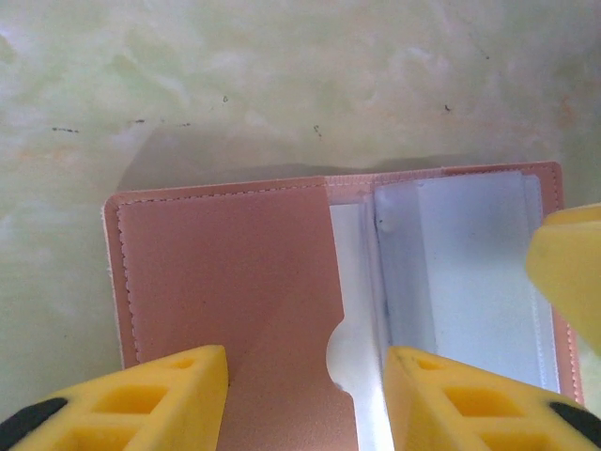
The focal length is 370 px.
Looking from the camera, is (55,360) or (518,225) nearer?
(55,360)

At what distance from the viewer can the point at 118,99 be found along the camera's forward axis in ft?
0.307

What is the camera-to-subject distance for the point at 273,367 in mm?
99

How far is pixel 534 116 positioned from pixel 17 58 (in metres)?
0.174

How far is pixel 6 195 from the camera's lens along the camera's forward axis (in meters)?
0.084

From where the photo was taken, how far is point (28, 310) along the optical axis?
8.5 cm

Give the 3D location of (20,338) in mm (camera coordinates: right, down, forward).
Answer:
(-65, 26, 85)

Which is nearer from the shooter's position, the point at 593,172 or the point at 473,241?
the point at 473,241

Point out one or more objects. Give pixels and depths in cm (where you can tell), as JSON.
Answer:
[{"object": "clear pocket", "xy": [470, 272]}, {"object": "holder", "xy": [225, 272], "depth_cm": 9.5}]

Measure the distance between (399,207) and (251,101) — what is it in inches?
2.20

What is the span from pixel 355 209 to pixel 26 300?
0.090 metres

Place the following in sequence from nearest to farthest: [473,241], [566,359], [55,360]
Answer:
1. [55,360]
2. [473,241]
3. [566,359]

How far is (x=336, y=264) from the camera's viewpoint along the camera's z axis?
10.6 centimetres

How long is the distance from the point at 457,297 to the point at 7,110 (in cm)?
13.1

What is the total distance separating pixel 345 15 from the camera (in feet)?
0.388

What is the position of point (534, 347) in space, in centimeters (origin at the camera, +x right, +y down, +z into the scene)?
(8.0, 4.1, 12.4)

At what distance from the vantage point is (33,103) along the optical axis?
0.284 feet

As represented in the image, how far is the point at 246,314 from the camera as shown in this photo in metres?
0.097
